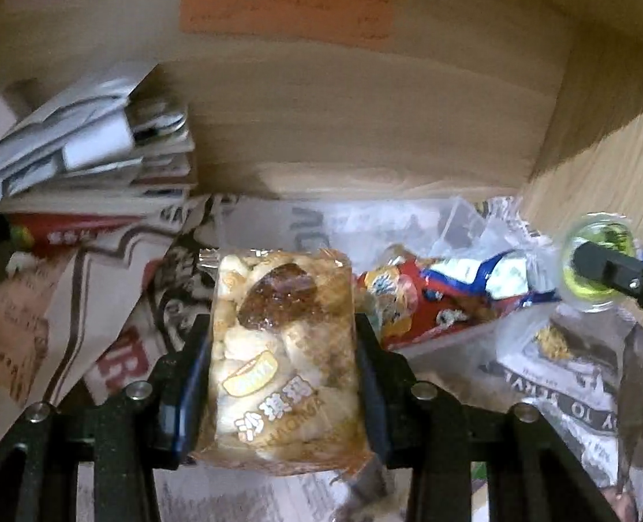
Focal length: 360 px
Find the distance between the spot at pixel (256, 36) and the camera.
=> 27.1 cm
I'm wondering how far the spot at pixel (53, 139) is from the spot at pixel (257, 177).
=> 24.2 cm
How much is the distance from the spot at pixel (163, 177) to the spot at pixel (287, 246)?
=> 17.1 cm
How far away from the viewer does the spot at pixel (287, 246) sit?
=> 37.7 cm
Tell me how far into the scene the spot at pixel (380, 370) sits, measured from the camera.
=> 8.9 cm
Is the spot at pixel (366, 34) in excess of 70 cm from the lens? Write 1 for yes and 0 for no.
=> 0
